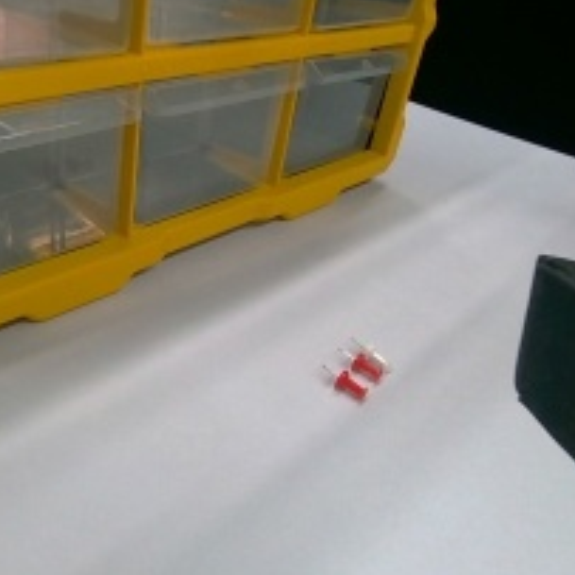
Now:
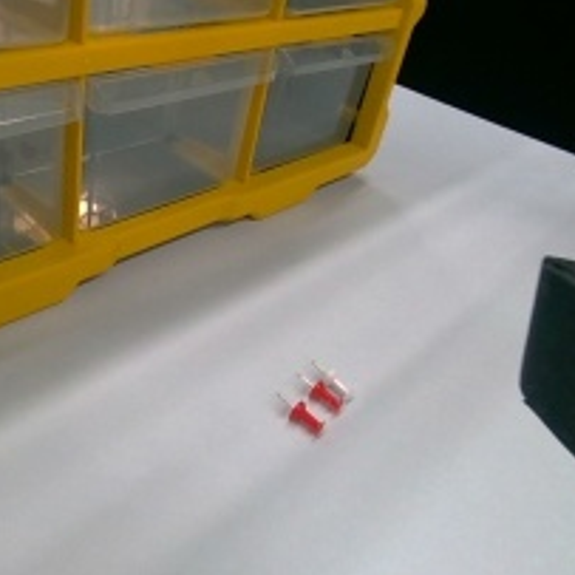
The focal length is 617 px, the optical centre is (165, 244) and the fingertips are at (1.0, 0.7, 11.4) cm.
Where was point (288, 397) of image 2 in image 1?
[332, 368]
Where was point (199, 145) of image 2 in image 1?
[232, 153]
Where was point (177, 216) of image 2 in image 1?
[217, 215]
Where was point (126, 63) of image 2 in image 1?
[176, 72]
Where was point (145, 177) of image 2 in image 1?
[185, 181]
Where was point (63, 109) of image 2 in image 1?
[124, 111]
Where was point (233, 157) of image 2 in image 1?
[265, 162]
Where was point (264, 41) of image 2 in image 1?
[293, 53]
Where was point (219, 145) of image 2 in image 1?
[251, 152]
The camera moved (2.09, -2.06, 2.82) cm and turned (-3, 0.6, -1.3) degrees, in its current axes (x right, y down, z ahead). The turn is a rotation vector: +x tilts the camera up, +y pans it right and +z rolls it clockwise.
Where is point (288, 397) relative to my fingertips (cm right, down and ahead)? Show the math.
Same point in image 1: (332, 368)
Lens distortion: small
Without the rotation = (332, 368) rotated by (3, -0.6, 1.3) degrees = (321, 338)
Shift in y = 338 - 397 = -59 px
Pixels from centre = 338 - 244 = 94 px
Depth = (focal length × move down - pixels from centre × move ahead) / shift = (617 × (-2.06) - 94 × 2.82) / (-59) = (-1271.02 - 265.08) / (-59) = -1536.1 / (-59) = 26.0 cm
Right of the camera = (x - centre x) × depth / focal length = (288 - 165) × 26.0 / 617 = 5.2 cm
Down from the camera = (y - centre y) × depth / focal length = (397 - 244) × 26.0 / 617 = 6.4 cm
Offset = (right, down, depth) - fingertips = (5.2, 6.4, 26.0) - (1.0, 0.7, 11.4) = (4.2, 5.7, 14.6) cm
Between the fingers? no
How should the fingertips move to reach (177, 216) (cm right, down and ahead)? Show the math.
Same point in image 1: (217, 215)
Lens distortion: small
Without the rotation = (217, 215) rotated by (3, -0.6, 1.3) degrees = (212, 184)
Shift in x = 212 - 177 = 35 px
Pixels from centre = 212 - 165 = 47 px
Depth = (focal length × move right - pixels from centre × move ahead) / shift = (617 × 2.09 - 47 × 2.82) / 35 = (1289.53 - 132.54) / 35 = 1156.99 / 35 = 33.1 cm
Right of the camera = (x - centre x) × depth / focal length = (177 - 165) × 33.1 / 617 = 0.6 cm
Down from the camera = (y - centre y) × depth / focal length = (216 - 244) × 33.1 / 617 = -1.5 cm
Offset = (right, down, depth) - fingertips = (0.6, -1.5, 33.1) - (1.0, 0.7, 11.4) = (-0.4, -2.2, 21.7) cm
Between the fingers? no
